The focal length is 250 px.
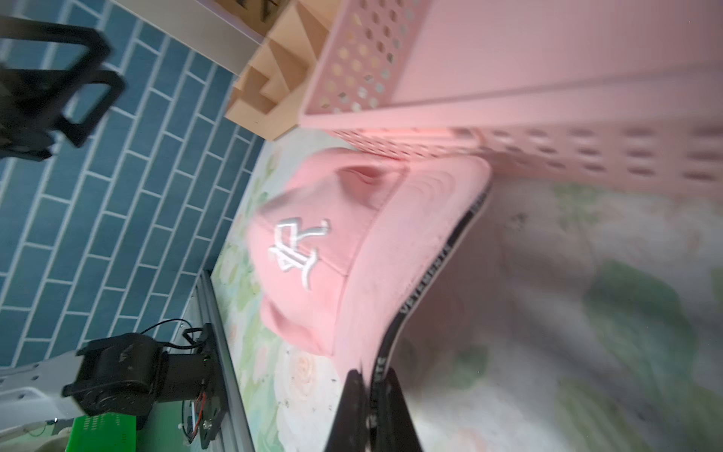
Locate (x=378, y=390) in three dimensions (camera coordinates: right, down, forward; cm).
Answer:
(0.4, 4.5, 7.8)

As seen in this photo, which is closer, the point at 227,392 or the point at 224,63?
the point at 227,392

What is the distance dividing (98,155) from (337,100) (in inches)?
21.93

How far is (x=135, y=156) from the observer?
0.525 meters

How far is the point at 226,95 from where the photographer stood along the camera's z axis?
1.912ft

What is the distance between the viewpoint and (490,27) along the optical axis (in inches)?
8.01

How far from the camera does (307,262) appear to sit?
0.167m

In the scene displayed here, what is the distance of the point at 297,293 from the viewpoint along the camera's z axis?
174 millimetres

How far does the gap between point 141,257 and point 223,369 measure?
1.251 ft

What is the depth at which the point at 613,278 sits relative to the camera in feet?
0.386

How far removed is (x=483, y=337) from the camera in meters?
0.152

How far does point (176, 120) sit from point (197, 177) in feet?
0.380

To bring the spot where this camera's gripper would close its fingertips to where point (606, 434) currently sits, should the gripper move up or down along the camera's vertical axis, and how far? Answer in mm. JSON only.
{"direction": "down", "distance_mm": 28}

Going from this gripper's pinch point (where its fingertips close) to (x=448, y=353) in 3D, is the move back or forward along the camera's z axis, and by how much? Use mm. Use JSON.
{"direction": "forward", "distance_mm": 68}

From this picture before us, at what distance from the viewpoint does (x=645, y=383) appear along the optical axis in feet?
0.336

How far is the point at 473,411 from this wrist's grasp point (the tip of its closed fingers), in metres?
0.089

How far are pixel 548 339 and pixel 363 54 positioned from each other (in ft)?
0.828

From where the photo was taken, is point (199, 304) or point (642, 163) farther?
point (199, 304)

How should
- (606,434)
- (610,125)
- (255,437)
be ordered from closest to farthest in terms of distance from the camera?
(610,125), (606,434), (255,437)

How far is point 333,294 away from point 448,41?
0.234 meters

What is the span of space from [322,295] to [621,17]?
22.5cm

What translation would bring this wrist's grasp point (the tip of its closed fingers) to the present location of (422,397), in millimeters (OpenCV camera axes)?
(37, 50, 72)

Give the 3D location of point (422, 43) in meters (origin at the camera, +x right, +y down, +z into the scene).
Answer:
(0.058, -0.180, 0.258)

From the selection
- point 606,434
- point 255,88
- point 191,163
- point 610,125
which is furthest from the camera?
point 191,163

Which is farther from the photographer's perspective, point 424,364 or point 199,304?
point 199,304

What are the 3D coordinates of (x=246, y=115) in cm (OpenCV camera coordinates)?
(-21.1, -19.6, 45.1)

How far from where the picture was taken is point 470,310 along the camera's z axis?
0.161m
